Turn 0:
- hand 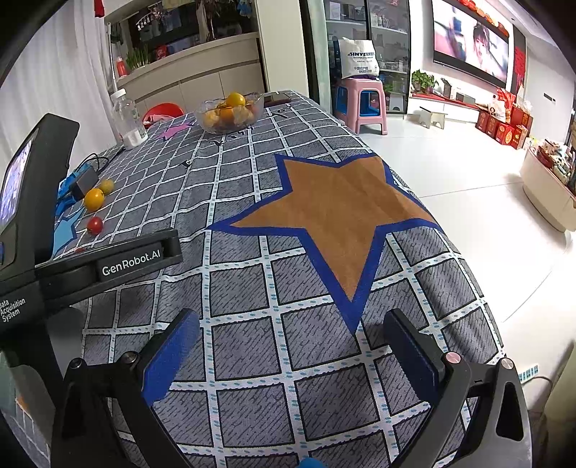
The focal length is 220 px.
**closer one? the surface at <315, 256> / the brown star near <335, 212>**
the surface at <315, 256>

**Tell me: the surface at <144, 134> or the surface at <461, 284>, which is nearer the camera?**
the surface at <461, 284>

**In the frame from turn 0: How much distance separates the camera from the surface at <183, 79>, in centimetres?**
105.7 cm

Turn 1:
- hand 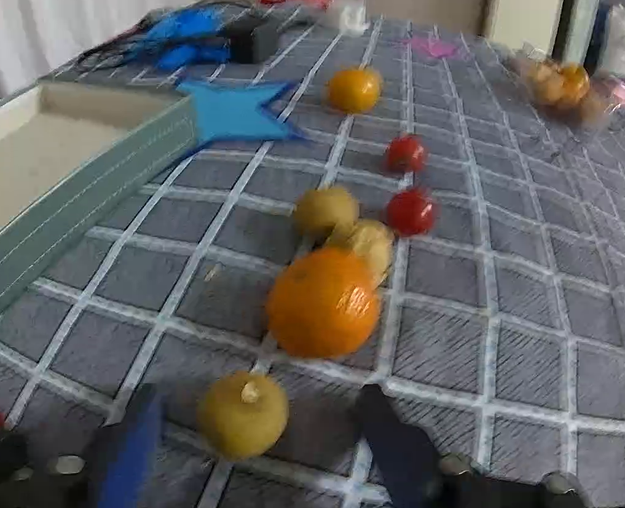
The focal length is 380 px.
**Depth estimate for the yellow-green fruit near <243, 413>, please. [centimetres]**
9.4 cm

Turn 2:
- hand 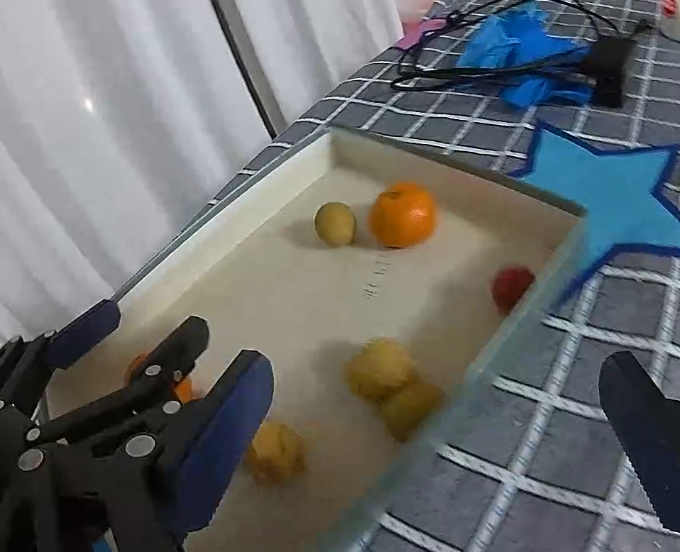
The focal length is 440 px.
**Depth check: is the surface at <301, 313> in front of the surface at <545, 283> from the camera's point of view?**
no

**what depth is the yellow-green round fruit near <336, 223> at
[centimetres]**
26.1 cm

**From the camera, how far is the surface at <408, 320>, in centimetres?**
21.6 cm

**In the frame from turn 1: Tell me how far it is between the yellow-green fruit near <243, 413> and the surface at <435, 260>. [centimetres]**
11.2 cm

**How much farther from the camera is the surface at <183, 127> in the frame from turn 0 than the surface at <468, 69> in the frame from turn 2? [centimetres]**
7.6 cm

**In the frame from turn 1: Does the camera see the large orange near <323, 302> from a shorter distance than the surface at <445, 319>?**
yes

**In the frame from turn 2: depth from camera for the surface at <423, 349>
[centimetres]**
20.3 cm

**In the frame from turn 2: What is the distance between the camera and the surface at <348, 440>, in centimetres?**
18.6 cm

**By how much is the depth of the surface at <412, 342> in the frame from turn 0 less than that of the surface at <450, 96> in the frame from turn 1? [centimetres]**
23.4 cm

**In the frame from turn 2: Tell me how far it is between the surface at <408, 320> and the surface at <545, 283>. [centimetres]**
7.3 cm

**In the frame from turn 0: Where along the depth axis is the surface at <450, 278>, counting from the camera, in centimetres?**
11.2 cm

